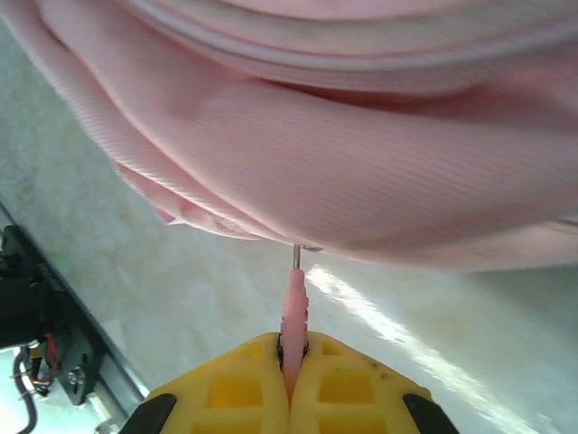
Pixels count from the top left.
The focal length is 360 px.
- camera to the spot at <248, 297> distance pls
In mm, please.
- Roughly 198 millimeters.
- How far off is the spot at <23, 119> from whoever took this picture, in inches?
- Roughly 14.0 inches.
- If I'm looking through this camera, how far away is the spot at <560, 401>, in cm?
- I'd estimate 12.1 centimeters.
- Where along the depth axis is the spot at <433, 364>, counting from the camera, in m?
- 0.144 meters or so.
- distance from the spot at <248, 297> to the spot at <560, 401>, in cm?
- Looks like 14.0 centimeters.
